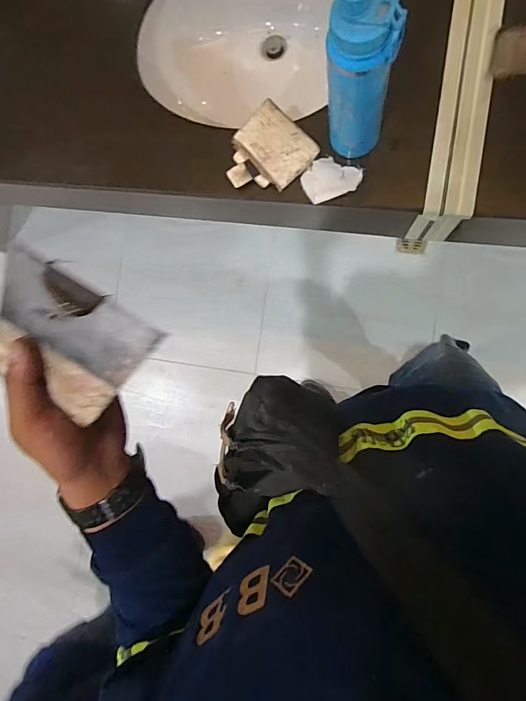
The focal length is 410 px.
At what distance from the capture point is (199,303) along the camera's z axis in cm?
166.7

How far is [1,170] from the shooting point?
0.96m

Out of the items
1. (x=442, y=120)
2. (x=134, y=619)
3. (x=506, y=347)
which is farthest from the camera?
(x=506, y=347)

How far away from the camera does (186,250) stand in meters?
1.66

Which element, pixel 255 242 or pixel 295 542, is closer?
pixel 295 542

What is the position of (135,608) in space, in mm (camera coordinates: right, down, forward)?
(-124, 249, 393)

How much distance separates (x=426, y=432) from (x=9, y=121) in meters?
1.10

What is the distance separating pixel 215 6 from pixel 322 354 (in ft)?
3.45

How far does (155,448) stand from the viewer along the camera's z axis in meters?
1.52

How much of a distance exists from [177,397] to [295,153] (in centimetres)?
110.8

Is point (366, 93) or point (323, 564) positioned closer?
point (323, 564)

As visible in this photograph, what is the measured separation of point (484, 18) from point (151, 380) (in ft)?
4.49

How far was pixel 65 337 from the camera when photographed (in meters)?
0.28

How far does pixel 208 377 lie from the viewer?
1586 mm

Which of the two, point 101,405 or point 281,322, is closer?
point 101,405

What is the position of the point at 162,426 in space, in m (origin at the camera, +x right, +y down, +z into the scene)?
(-0.388, 0.293, 1.569)

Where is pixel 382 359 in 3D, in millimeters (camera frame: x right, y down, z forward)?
(437, 33, 1484)

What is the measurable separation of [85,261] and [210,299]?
0.50m

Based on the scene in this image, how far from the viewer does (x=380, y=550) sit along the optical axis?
0.836 ft

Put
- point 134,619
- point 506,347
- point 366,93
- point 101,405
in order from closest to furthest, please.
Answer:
point 101,405
point 134,619
point 366,93
point 506,347

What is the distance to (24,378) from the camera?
0.27m

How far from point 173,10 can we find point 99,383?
2.770ft

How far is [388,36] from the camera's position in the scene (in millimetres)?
435
